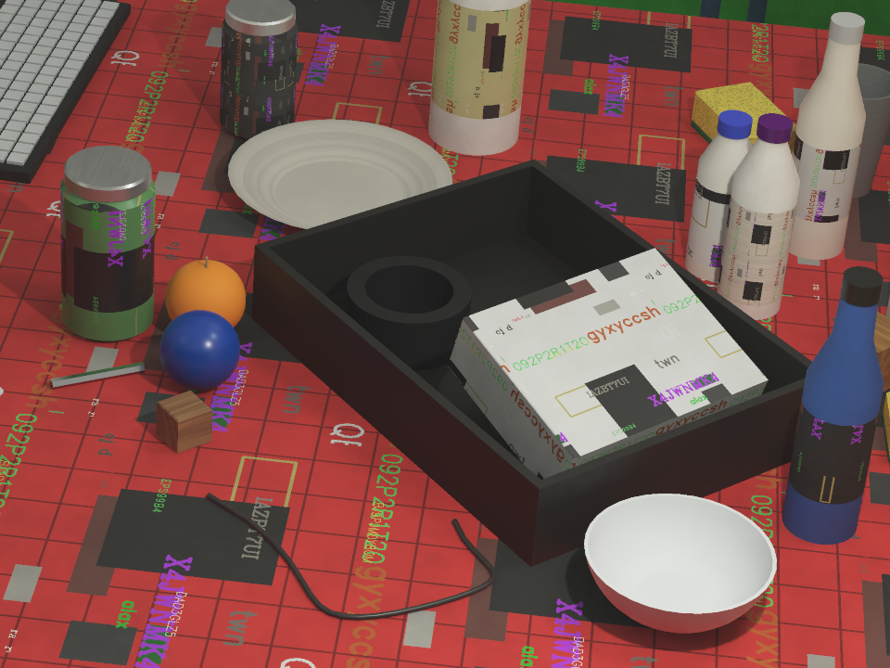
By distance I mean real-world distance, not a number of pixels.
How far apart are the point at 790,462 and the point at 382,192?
1.700 ft

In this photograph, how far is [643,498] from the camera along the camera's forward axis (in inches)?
83.35

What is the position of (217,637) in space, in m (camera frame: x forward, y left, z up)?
(2.019, 0.167, -0.223)

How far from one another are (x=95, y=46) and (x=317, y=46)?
22.8 cm

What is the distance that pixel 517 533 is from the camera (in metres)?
2.116

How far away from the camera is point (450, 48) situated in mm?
2589

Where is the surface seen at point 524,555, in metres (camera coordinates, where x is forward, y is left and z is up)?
(2.117, -0.061, -0.171)

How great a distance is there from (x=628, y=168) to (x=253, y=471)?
2.022 ft

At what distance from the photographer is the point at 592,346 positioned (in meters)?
2.201

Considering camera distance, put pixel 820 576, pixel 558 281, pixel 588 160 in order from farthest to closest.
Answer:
pixel 588 160 → pixel 558 281 → pixel 820 576

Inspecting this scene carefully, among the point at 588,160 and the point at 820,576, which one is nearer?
the point at 820,576

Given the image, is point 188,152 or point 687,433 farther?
point 188,152

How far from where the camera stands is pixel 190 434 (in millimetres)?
2202

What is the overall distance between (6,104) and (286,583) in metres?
0.746

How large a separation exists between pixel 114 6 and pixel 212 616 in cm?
95.7

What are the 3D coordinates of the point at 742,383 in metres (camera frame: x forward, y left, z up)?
(2.208, -0.239, -0.040)

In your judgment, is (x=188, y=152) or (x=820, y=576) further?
(x=188, y=152)

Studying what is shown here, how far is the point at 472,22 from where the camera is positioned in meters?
2.562

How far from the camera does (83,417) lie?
2.237m

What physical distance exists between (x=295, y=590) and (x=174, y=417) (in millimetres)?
202

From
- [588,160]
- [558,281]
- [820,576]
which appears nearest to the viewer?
[820,576]

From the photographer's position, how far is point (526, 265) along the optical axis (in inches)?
97.36

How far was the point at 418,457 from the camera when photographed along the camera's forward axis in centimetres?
220.8
